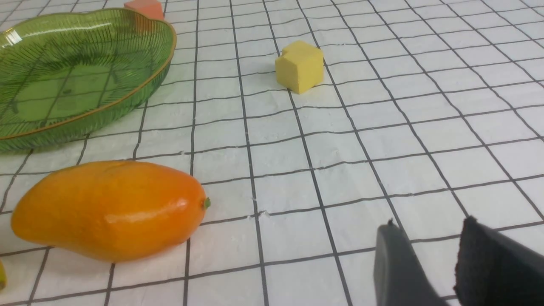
what's the gap in depth from the mango near x=110, y=211 to the surface at x=207, y=245
Report lengths in centimetres. 4.5 centimeters
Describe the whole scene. A white surface marked with a black grid fills the view, with a green dish at the upper left and an orange-yellow fruit below it. A small yellow block sits near the top, and a reddish object is partly visible behind the dish. Dark gripper fingers show at the lower right.
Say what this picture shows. A robot gripper's dark fingers reach over a white surface with a black grid, where an orange mango-like fruit, a yellow block and a green dish can be seen.
Quick one: depth of the surface at x=510, y=194, in centimetres? 27.3 centimeters
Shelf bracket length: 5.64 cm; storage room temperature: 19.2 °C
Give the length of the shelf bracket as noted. The shelf bracket's noted length is 5.64 cm.
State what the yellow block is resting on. The yellow block is on the white surface with black grid lines.
camera to the surface at x=78, y=103 distance pls
Report lengths in centimetres. 39.1 centimeters
